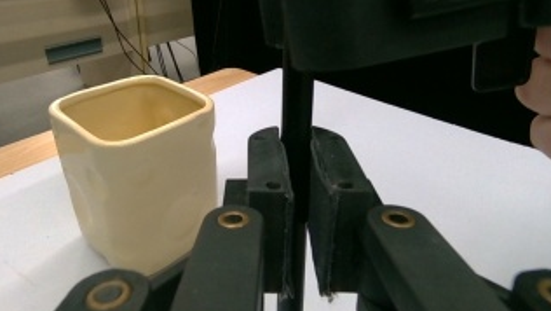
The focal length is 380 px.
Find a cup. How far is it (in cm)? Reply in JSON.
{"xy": [133, 124], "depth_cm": 28.3}
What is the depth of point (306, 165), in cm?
8.4
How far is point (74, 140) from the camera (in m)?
0.209
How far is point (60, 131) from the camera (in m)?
0.219
